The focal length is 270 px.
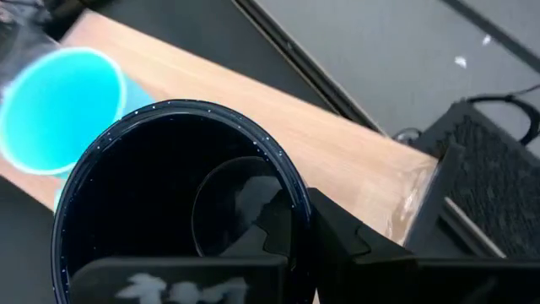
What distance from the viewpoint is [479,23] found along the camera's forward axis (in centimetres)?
127.0

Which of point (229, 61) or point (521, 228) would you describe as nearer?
point (229, 61)

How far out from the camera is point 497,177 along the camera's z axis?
0.609 meters

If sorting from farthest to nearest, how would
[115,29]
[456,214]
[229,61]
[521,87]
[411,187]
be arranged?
[521,87] > [229,61] > [456,214] > [115,29] > [411,187]

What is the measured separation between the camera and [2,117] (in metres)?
0.167

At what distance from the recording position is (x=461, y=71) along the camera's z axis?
1.205m

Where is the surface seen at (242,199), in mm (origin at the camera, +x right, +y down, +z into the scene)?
(-15, 25, 146)

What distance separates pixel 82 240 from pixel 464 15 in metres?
1.699

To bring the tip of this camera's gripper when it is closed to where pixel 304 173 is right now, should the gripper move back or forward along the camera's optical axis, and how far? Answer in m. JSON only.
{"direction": "forward", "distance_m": 0.117}

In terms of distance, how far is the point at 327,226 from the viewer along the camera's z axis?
0.071 meters

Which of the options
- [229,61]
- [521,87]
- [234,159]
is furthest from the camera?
[521,87]

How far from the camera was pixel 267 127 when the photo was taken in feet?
0.786

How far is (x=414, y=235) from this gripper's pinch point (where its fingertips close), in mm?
118

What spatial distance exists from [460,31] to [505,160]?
0.952 m

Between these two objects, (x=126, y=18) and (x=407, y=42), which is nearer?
(x=126, y=18)

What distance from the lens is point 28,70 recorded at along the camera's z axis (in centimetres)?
17.7

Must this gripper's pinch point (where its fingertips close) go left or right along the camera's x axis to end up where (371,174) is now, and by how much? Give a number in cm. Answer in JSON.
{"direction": "right", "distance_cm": 7.0}

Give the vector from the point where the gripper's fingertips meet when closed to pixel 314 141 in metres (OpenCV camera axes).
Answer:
(0.026, -0.028, 0.122)

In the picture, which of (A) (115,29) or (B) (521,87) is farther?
(B) (521,87)

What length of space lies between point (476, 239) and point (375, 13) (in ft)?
4.342

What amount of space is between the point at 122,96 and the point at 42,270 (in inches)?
15.06

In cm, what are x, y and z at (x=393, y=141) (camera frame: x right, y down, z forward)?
(10.1, -0.9, 22.3)

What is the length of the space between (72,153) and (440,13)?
1632 mm

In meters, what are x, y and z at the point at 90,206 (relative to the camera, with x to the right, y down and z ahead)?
(-0.072, 0.022, 0.109)

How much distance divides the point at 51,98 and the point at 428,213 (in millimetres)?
269

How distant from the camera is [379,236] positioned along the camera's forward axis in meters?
0.066

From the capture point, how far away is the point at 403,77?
123.8 cm
